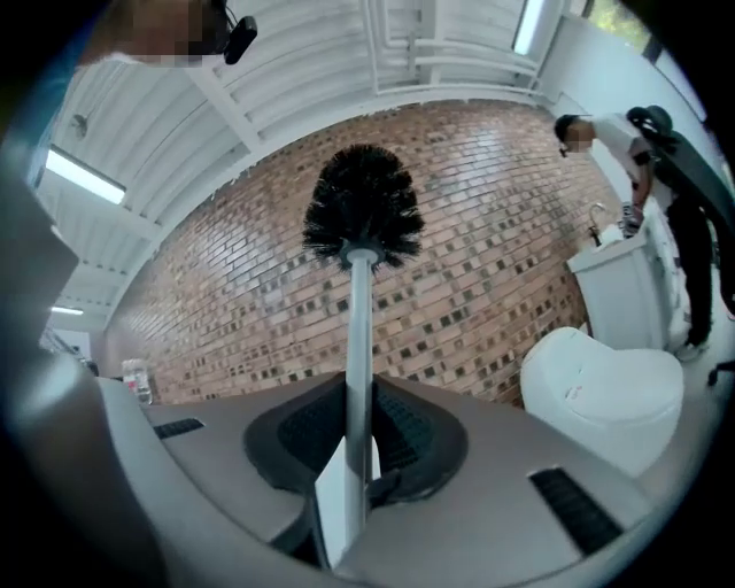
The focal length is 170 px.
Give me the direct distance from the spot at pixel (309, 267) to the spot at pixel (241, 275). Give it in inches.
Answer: Around 18.2in.
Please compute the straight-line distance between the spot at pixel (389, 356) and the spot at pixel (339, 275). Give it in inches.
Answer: Around 17.7in.
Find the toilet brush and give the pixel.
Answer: (363, 207)
